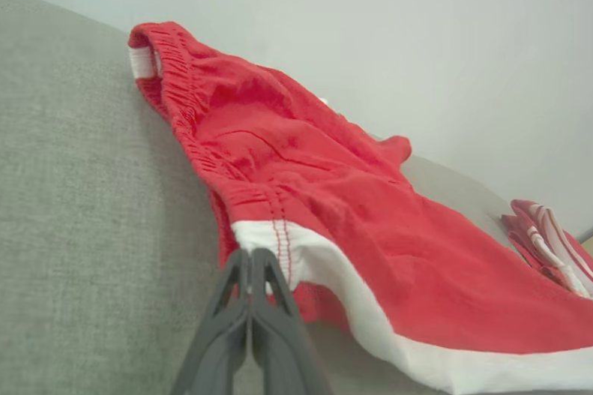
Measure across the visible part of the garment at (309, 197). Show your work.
Physical span ~ 34.4 cm
Edges: (134, 75), (584, 388)
Apparent span = sqrt((584 - 134)**2 + (388 - 75)**2) = 548 px
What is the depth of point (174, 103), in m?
0.19
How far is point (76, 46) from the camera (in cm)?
23.5
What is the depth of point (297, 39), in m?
0.52
